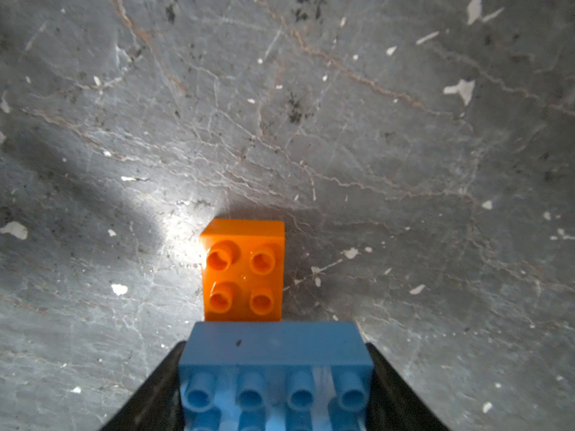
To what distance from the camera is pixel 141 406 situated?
62 mm

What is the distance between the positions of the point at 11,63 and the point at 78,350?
0.415 feet

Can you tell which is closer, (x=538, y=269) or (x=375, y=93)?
(x=375, y=93)

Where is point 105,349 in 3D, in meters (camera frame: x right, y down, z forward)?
(-0.097, 0.066, 0.124)

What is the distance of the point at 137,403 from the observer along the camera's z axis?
0.06 metres

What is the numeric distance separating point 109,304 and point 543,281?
0.21 meters

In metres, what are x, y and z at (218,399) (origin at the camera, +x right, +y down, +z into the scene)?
(-0.023, 0.056, 0.077)

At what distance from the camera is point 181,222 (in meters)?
0.11

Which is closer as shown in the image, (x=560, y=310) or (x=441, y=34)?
(x=441, y=34)

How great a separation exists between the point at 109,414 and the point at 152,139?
0.15 meters

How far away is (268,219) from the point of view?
106mm

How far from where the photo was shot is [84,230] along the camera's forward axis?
0.348ft

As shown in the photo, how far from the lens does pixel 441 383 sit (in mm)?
132

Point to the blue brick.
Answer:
[273,345]

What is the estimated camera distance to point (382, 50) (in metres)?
0.09

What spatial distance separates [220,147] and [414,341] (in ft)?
0.42

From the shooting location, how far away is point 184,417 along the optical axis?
7.9 cm
